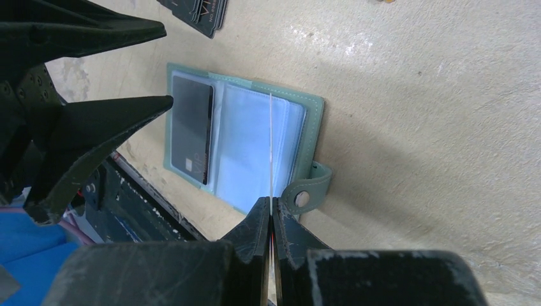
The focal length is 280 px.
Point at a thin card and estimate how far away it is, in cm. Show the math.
Position in the image: (192, 92)
Edge pixels: (190, 177), (193, 81)
Size in the image = √((193 − 190)² + (177 − 81)²) = 96 px
Real size ≈ 8.4 cm
Distance = focal length × real size / size in the image = 280 × 8.4 / 96 = 24.5 cm
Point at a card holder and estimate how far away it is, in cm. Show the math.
Position in the image: (237, 176)
Edge pixels: (231, 204), (257, 83)
Size in the image = √((257 − 231)² + (204 − 83)²) = 124 px
Real size ≈ 9.8 cm
Distance = focal length × real size / size in the image = 280 × 9.8 / 124 = 22.1 cm
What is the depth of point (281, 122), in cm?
18.4
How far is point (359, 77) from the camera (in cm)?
15.9
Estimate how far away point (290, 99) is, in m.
0.18
